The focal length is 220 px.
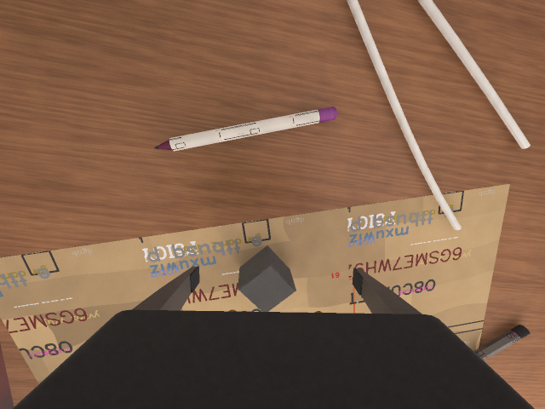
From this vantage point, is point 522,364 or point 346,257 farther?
point 522,364

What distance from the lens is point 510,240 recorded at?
8.54 inches

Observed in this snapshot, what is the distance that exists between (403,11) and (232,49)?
12.2cm

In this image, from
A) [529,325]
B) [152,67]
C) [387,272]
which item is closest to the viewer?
[152,67]

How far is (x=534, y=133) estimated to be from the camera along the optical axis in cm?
18.8

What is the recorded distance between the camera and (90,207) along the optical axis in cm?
17.1

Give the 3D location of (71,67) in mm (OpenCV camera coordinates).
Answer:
(-132, -89, 145)

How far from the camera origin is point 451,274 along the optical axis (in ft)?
0.726

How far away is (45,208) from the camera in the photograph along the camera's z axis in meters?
0.168

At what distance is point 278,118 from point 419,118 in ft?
0.373

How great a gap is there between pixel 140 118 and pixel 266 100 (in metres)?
0.091

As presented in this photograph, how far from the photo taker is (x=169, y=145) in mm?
156

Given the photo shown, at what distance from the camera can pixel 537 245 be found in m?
0.222

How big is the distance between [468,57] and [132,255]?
0.299 m

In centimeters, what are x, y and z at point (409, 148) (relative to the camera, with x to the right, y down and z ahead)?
(11.2, -4.6, 18.2)

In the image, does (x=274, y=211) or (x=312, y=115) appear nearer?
(x=312, y=115)

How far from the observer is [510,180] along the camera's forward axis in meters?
0.198
